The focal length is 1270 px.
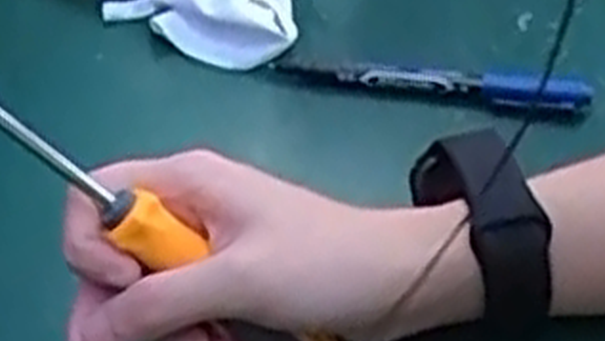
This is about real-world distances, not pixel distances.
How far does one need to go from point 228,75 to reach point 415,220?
0.508 ft

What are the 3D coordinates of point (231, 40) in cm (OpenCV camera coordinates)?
(-3.1, -5.8, 56.5)

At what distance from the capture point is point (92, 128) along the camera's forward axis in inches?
21.96

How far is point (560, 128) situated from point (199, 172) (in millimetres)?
178

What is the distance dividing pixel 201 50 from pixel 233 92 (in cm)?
3.1

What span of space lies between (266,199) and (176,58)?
0.545 feet

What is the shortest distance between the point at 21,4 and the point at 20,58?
29mm

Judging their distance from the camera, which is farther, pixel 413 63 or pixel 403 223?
pixel 413 63

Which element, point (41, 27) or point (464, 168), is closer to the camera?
point (464, 168)

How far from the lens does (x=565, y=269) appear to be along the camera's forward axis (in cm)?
44.8

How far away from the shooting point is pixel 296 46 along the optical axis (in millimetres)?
557

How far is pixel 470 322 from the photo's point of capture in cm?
44.3

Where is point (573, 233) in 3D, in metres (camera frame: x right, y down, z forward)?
(0.094, 0.022, 0.451)

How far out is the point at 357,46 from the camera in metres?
0.560

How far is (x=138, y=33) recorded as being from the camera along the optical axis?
0.575 metres

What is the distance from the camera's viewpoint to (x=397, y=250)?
425mm

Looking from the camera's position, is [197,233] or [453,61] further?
[453,61]

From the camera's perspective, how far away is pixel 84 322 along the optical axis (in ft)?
1.362

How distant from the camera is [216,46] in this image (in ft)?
1.866

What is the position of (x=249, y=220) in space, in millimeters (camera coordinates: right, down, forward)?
(-17, 16, 415)

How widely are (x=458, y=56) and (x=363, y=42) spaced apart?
1.68 inches
